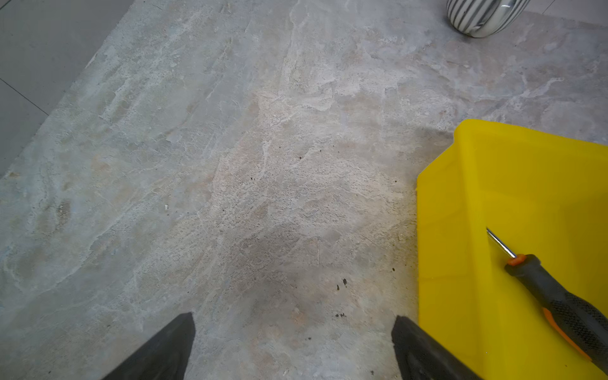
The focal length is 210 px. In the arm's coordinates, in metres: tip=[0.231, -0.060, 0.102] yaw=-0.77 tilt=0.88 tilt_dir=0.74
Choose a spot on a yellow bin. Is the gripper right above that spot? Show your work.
Yellow bin: pixel (516, 180)
Where the gripper would land: (290, 303)
Gap right in the image ≈ 0.212 m
Gap up in the image ≈ 0.100 m
Image right, in the arm's axes = (cos(yaw), sin(yaw)) = (cos(-0.77), sin(-0.77)) = (0.718, -0.696)
Image up, in the arm's axes = (-sin(yaw), cos(yaw)) = (0.696, 0.718)
Move = gap right × image right + gap up × image up = 0.212 × (0.718, -0.696) + 0.100 × (0.696, 0.718) = (0.222, -0.076) m
New position = tip + move = (0.231, -0.060) + (0.222, -0.076) = (0.453, -0.136) m
Distance to move = √(0.222² + (-0.076)²) = 0.235 m
Lined up (within 0.02 m)? 0.235 ≥ 0.02, so no
